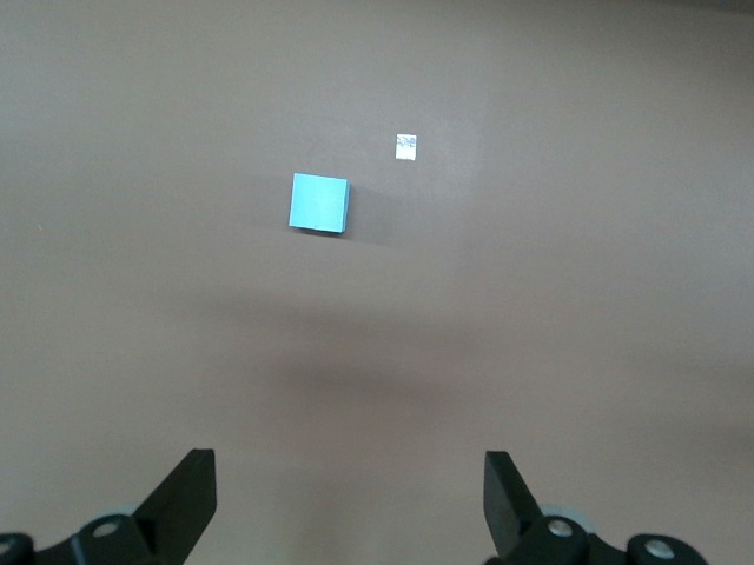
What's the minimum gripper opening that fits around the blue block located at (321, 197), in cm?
Somewhere near 6.5 cm.

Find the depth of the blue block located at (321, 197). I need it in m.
About 0.536 m.

